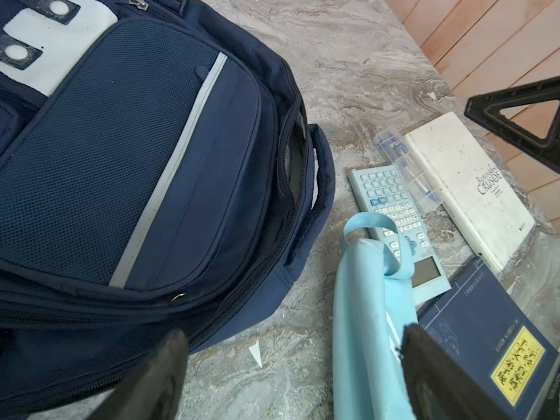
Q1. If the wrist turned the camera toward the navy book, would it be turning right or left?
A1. right

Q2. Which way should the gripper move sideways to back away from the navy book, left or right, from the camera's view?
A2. left

